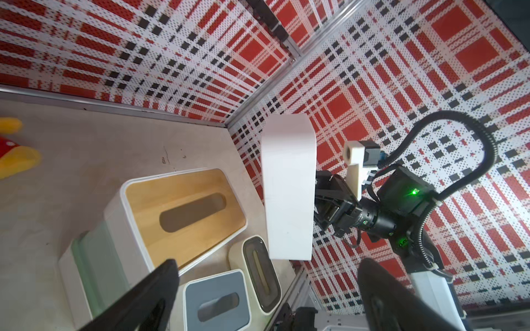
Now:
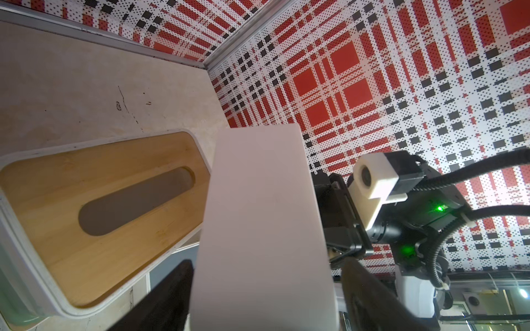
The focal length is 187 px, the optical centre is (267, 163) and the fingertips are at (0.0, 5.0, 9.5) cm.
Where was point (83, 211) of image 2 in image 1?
[161, 216]
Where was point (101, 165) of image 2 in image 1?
[170, 188]
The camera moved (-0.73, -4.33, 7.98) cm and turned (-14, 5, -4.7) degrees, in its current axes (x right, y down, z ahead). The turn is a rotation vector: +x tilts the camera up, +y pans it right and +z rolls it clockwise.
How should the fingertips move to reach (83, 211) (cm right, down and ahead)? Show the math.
Match in image 1: (161, 216)
Lens distortion: small
Without the rotation = (161, 216) rotated by (14, -5, 4.7) degrees = (140, 161)
Shift in x = 140 - 83 = 57 px
Pixels from centre = 140 - 267 = -127 px
Depth = (focal length * move right - pixels from centre * move ahead) / shift = (187 * (-0.73) - (-127) * 7.98) / 57 = (-136.51 - (-1013.46)) / 57 = 876.95 / 57 = 15.4 cm
Right of the camera: about -15.3 cm
Down from the camera: about 3.7 cm
From the fingertips = (right, down, depth) - fingertips = (-15.3, 3.7, 15.4) - (0.0, 5.0, 9.5) = (-15.3, -1.3, 5.9) cm
Between the fingers? no
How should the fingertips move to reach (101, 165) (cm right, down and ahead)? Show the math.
Match in image 1: (170, 188)
Lens distortion: small
Without the rotation = (170, 188) rotated by (14, -5, 4.7) degrees = (148, 133)
Shift in x = 148 - 101 = 47 px
Pixels from centre = 148 - 267 = -119 px
Depth = (focal length * move right - pixels from centre * move ahead) / shift = (187 * (-0.73) - (-119) * 7.98) / 47 = (-136.51 - (-949.62)) / 47 = 813.11 / 47 = 17.3 cm
Right of the camera = (x - centre x) * depth / focal length = (101 - 267) * 17.3 / 187 = -15.4 cm
Down from the camera = (y - centre y) * depth / focal length = (165 - 163) * 17.3 / 187 = 0.2 cm
From the fingertips = (right, down, depth) - fingertips = (-15.4, 0.2, 17.3) - (0.0, 5.0, 9.5) = (-15.4, -4.8, 7.8) cm
Between the fingers? no
